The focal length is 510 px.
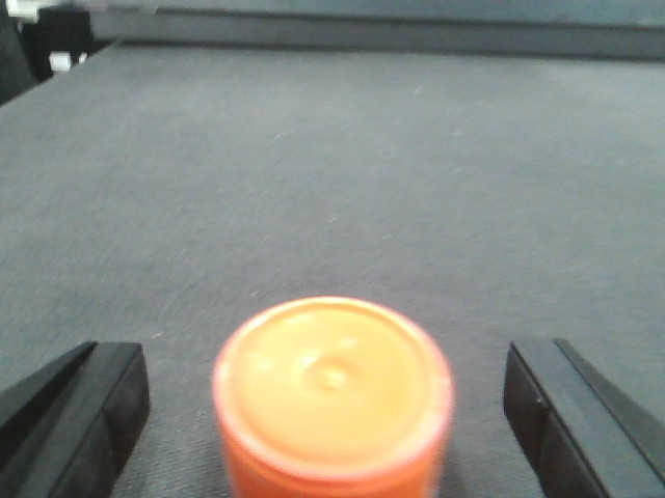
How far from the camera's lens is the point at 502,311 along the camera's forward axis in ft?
0.787

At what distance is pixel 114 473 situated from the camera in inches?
3.77

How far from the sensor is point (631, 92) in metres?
0.578

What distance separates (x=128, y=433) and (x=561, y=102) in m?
0.545

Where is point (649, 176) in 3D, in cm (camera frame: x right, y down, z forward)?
(24.6, -3.8, 38.6)

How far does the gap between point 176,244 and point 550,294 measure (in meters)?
0.191

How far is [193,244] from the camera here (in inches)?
10.59

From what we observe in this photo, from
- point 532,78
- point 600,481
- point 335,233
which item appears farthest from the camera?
point 532,78

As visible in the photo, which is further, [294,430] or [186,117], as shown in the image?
[186,117]

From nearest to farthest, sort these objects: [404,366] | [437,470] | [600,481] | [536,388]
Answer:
[600,481] < [536,388] < [404,366] < [437,470]

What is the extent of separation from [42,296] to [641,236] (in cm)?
32.7

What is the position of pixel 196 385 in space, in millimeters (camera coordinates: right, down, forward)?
(-46, 59, 192)

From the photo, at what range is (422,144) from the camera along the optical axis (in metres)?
0.409

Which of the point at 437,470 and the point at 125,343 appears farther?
the point at 437,470

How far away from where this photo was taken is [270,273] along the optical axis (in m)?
0.252

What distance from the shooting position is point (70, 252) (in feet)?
0.842

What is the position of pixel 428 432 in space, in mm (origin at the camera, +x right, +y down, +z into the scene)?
(22, 43, 107)

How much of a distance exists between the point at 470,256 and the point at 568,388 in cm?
18.9

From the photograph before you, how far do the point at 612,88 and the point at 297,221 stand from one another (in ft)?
1.560

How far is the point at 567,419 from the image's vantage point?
0.085 meters

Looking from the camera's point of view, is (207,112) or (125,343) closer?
(125,343)

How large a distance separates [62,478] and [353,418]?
5.5 centimetres

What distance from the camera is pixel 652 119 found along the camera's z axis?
503 mm
